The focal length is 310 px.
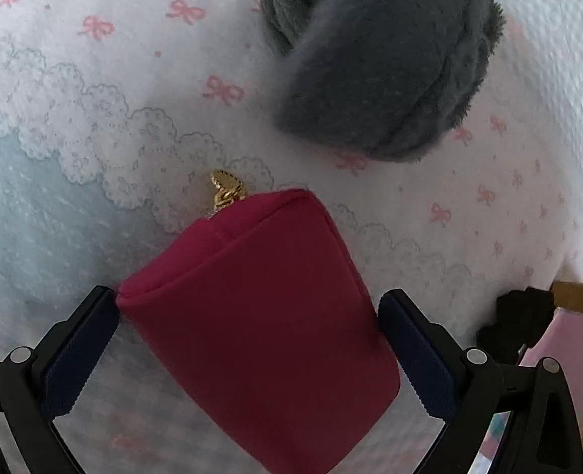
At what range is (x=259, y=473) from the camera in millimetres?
122

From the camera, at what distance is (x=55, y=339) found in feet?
0.215

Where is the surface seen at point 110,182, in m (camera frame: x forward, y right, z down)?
(0.090, -0.060, -0.018)

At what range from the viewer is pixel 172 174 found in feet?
0.316

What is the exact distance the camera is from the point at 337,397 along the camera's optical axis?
10.2cm

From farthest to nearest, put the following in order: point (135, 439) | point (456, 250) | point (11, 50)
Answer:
point (456, 250) > point (135, 439) > point (11, 50)

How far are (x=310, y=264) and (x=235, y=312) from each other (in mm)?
27

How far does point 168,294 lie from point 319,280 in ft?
0.152

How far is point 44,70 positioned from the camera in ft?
0.238

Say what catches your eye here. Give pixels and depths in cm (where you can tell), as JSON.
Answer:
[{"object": "magenta zip pouch", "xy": [260, 322], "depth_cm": 8.9}, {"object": "white lace band", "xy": [59, 111]}, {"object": "rolled grey fleece", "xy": [381, 30], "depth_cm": 6.5}]

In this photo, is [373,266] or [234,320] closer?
[234,320]

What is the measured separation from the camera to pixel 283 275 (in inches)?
3.63

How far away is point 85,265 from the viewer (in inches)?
3.58

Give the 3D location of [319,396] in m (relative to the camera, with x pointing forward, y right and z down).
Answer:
(0.098, 0.011, 0.056)

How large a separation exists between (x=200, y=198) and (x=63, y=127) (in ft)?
0.184

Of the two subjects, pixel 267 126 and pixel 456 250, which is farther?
pixel 456 250

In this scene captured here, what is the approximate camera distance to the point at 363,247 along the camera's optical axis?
124 millimetres

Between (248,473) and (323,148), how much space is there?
6.07 inches
